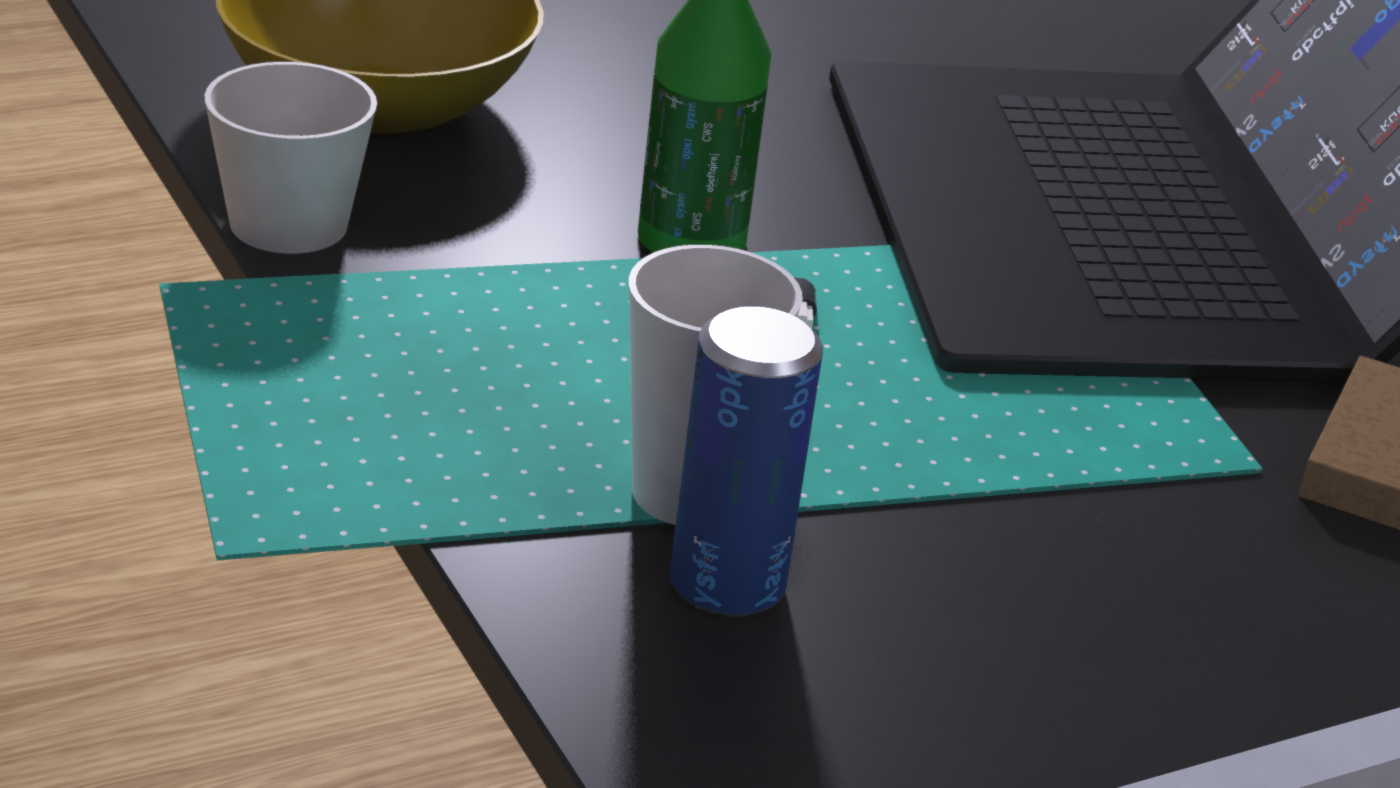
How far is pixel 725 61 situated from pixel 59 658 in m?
1.21

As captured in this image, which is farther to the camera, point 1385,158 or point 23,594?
point 23,594

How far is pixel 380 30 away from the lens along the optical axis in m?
1.55

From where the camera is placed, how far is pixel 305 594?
2391mm

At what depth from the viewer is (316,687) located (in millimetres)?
2279

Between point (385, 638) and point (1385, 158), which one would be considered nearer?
point (1385, 158)

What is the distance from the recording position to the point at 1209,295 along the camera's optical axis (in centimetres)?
137.7

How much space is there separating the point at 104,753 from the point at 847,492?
1.17 meters

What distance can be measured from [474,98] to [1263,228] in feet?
1.52

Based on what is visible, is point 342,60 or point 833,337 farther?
point 342,60

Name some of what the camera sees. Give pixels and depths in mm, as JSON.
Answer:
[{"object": "bowl", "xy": [395, 48], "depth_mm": 1546}, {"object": "can", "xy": [744, 460], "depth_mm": 1066}]

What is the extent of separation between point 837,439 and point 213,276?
1.75 meters

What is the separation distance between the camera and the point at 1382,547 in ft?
3.99

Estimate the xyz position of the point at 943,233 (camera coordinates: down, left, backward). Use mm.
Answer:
(-90, -137, -1407)

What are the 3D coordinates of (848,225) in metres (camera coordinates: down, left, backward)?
(-0.096, -0.085, -1.435)

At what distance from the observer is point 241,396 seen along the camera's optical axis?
3.994 ft

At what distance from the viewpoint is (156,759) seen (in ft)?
7.14

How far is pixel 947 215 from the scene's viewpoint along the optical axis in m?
1.43
